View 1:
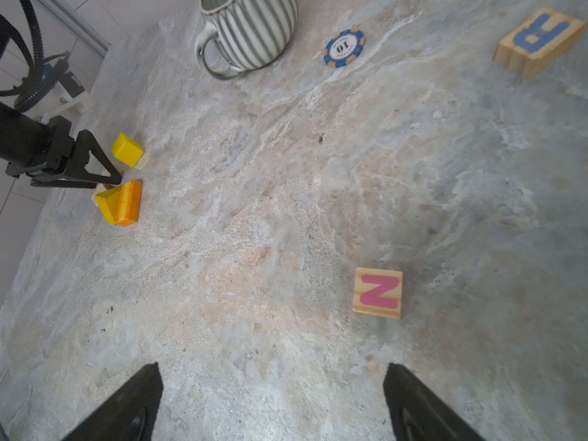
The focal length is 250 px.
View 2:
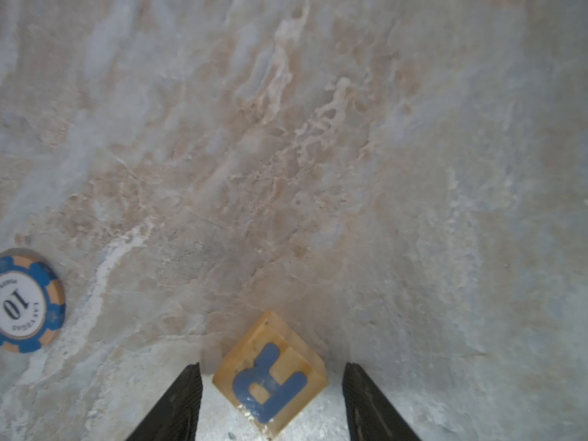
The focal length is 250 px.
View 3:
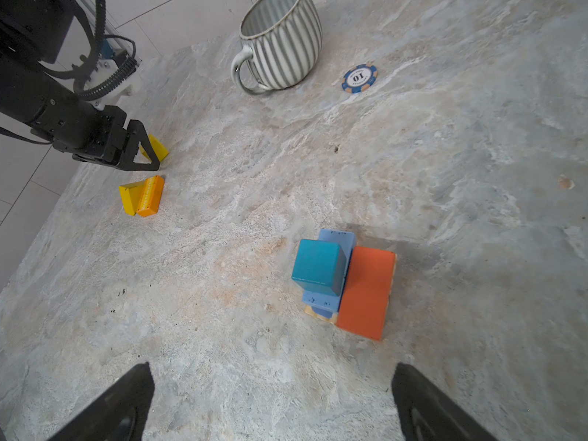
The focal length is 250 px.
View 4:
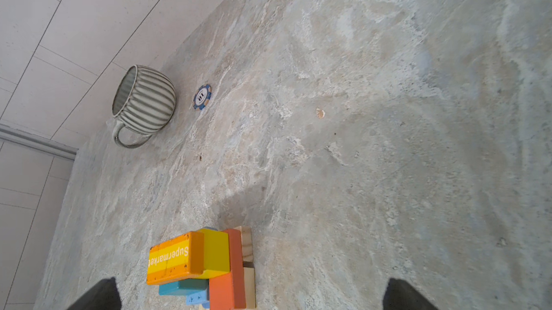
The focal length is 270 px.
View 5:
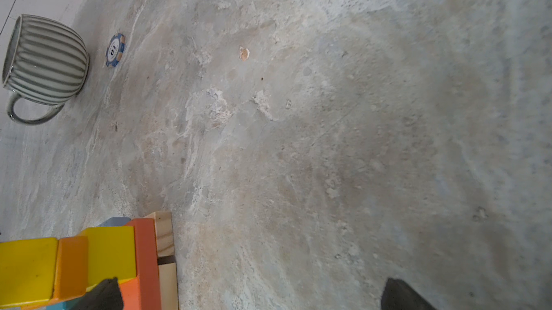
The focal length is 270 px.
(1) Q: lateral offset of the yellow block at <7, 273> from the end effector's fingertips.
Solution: Left: 5 inches.
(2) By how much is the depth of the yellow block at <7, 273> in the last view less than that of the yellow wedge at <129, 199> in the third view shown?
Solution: 10 inches.
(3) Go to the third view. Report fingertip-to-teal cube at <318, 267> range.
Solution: Around 3 inches.
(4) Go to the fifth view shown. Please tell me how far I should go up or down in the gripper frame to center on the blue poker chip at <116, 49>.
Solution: Up: 1 inch.
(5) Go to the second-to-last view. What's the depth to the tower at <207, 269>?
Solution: Around 8 inches.
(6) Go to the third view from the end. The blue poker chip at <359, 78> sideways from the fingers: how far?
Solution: Right: 4 inches.
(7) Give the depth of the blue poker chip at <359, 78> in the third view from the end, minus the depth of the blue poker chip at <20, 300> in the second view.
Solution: 7 inches.
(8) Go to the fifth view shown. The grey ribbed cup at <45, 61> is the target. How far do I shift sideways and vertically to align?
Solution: Left: 9 inches; up: 1 inch.
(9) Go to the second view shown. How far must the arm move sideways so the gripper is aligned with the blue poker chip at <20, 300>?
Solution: Left: 4 inches.
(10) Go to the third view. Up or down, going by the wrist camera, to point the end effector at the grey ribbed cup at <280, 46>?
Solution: Up.
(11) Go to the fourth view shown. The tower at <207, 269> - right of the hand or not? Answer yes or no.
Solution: No.
